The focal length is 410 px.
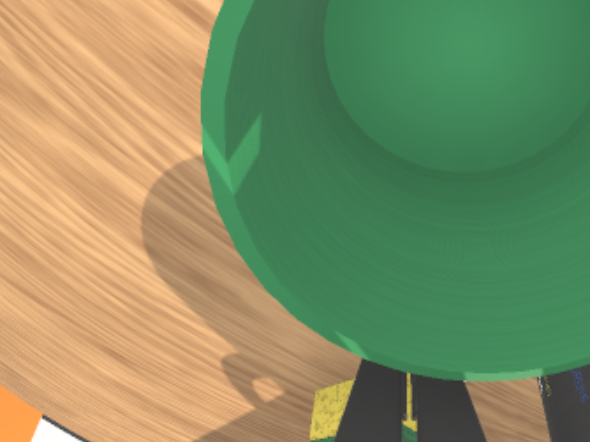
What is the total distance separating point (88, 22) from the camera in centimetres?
12.1

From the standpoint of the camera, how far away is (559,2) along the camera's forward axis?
84 millimetres

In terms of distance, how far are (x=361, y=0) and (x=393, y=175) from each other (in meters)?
0.05

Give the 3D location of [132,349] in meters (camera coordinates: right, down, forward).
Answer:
(-0.105, 0.079, 0.242)

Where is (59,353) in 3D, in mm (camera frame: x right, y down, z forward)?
(-189, 99, 279)

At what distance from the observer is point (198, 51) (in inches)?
4.76

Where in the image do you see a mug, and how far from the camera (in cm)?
(502, 122), 10.9 cm

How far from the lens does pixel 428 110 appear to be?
0.370 feet

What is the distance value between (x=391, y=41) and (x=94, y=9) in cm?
9.9

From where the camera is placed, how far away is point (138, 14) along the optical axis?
0.12m

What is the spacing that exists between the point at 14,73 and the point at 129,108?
61 millimetres

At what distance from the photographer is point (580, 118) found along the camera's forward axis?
0.10 metres

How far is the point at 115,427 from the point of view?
36.0cm

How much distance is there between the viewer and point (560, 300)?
7.2cm

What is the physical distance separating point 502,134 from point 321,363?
149 millimetres
